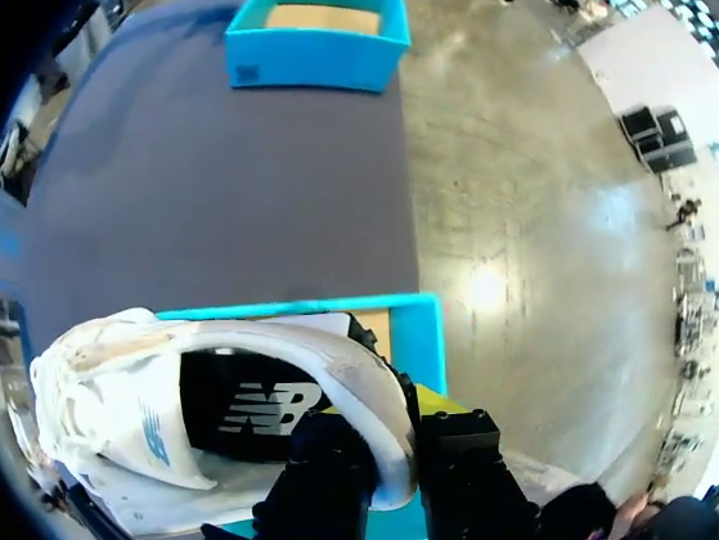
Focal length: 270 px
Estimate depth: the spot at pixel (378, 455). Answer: 2.8 in.
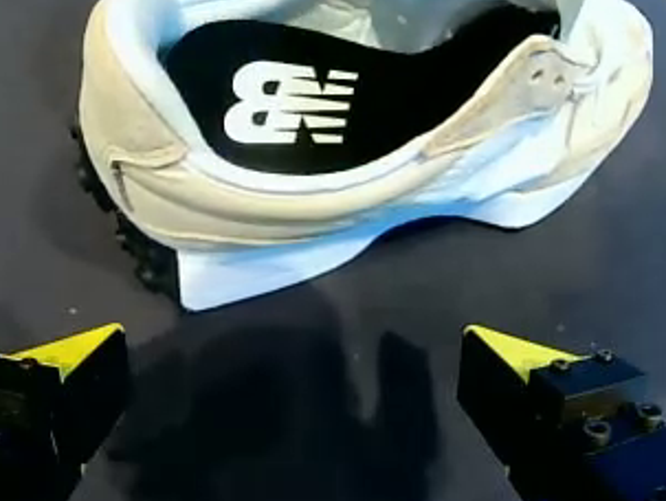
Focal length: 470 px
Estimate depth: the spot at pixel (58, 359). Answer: 3.0 in.
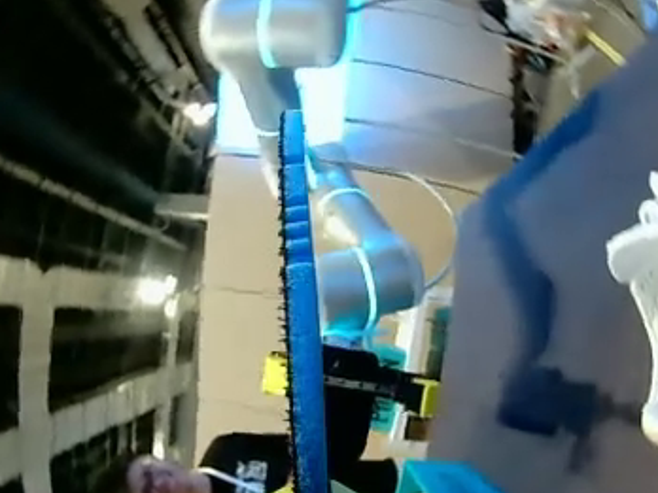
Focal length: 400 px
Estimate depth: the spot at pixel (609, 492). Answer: 11.4 in.
